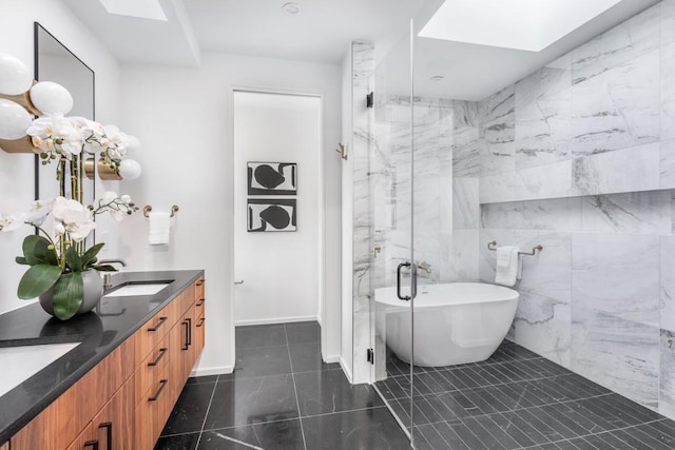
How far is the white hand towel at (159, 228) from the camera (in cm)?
248.0
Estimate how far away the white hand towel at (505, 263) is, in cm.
177.1
